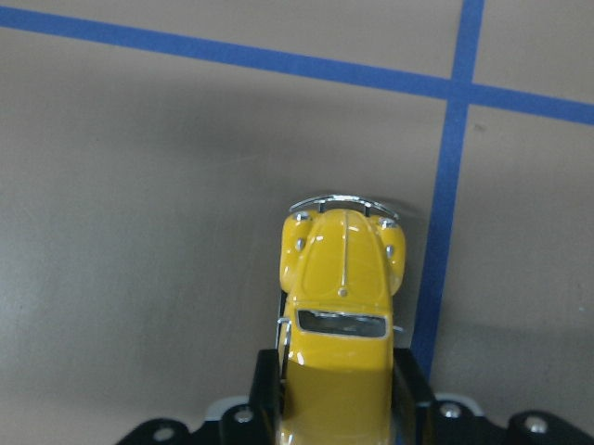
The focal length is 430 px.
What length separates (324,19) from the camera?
204mm

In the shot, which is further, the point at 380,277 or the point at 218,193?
the point at 218,193

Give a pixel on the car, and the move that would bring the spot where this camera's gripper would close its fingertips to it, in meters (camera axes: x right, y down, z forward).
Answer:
(341, 307), offset (0.002, -0.030, -0.016)

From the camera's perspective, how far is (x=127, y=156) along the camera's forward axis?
199 mm

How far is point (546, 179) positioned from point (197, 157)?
16.0 centimetres

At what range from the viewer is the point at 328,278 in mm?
148

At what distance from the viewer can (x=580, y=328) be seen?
0.190m

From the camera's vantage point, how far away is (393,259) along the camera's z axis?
0.161 meters

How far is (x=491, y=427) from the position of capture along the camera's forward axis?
0.368 feet

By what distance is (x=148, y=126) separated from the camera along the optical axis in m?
0.200

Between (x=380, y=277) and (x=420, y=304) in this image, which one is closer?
(x=380, y=277)

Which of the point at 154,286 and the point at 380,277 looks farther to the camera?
the point at 154,286

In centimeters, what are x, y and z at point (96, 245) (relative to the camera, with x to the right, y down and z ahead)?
(-9.2, 1.0, 19.5)

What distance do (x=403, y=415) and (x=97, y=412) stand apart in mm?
134

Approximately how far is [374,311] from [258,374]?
1.69 inches

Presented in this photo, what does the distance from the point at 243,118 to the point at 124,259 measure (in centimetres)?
8.4

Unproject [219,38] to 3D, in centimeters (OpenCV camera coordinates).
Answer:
(-3.8, -8.8, 20.4)

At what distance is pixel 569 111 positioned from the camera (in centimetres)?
20.0
